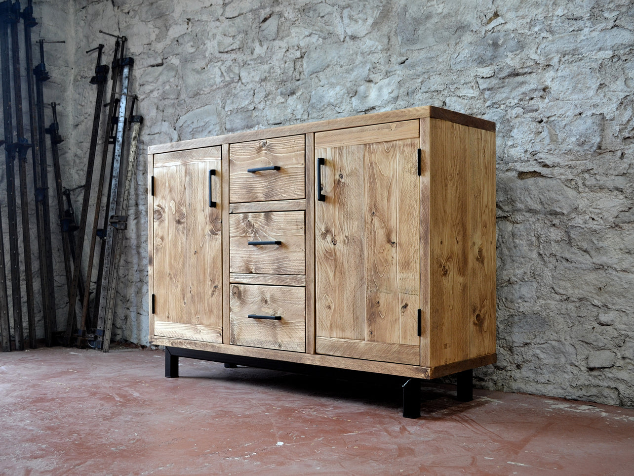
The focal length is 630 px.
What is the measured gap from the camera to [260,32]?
13.0 feet

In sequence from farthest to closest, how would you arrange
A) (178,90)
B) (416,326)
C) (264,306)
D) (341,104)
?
(178,90) > (341,104) > (264,306) > (416,326)

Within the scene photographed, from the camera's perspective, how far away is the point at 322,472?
188 centimetres

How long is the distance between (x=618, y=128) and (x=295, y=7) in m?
2.01

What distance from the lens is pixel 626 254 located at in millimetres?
2666

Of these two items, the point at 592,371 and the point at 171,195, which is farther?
the point at 171,195

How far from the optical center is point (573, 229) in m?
2.80

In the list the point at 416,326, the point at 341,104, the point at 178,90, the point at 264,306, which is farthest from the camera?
the point at 178,90

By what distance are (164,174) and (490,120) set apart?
5.64ft

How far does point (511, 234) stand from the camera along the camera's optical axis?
298 centimetres

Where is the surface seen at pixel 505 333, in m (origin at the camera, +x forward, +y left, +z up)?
(2.98, -0.89, -0.45)

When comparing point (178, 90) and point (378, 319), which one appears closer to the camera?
point (378, 319)

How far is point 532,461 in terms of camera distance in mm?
1986

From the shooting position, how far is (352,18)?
351cm

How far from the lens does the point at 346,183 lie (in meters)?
2.69

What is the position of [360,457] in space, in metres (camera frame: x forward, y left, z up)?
(2.02, -0.14, -0.70)

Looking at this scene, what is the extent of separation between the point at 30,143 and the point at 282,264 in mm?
2599

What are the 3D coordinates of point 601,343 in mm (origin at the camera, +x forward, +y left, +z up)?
(2720, -1228, -454)

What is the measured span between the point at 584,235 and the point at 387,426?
1219 millimetres

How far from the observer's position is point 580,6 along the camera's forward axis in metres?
2.78

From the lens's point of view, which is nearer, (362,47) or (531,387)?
(531,387)

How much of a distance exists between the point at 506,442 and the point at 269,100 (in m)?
2.51

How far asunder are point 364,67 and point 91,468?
245 cm
